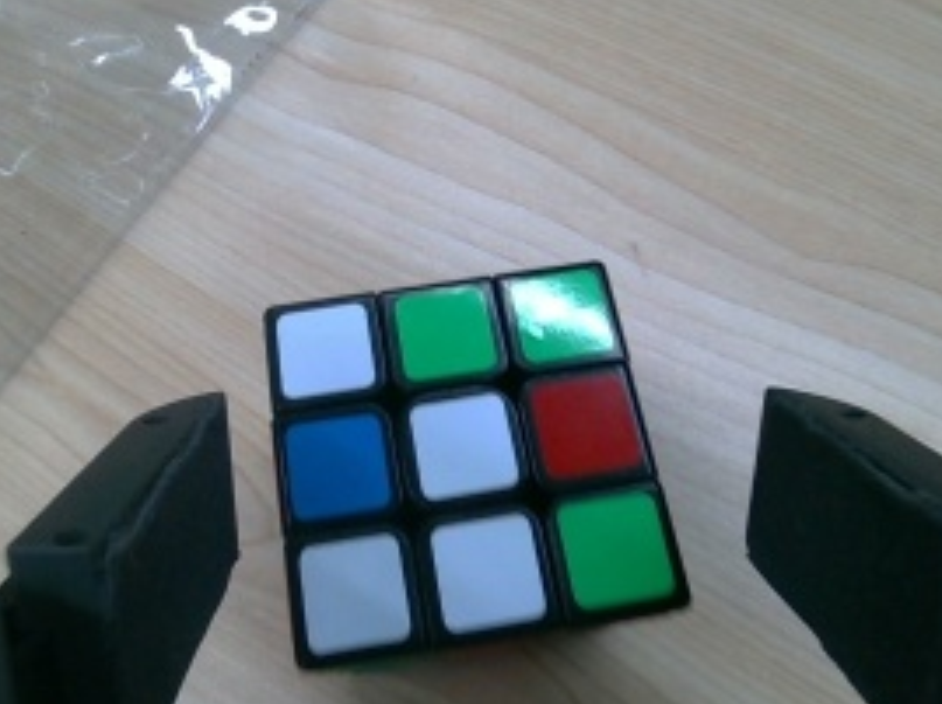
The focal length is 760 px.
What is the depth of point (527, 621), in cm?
10.5
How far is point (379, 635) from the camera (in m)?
0.104
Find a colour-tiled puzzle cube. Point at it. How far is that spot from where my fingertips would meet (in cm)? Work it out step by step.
Where the fingertips would meet: pixel (486, 425), depth ≈ 11.2 cm
Colour-tiled puzzle cube: pixel (471, 495), depth ≈ 11.0 cm
Forward = object depth - fingertip depth = 11.0 - 11.2 = -0.2 cm
Right of the fingertips ≈ -0.2 cm
Down from the fingertips ≈ 1.0 cm
Straight-line distance = √(forward² + right² + down²) = √((-0.2)² + (-0.2)² + 1.0²) = 1.0 cm
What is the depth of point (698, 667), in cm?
15.5
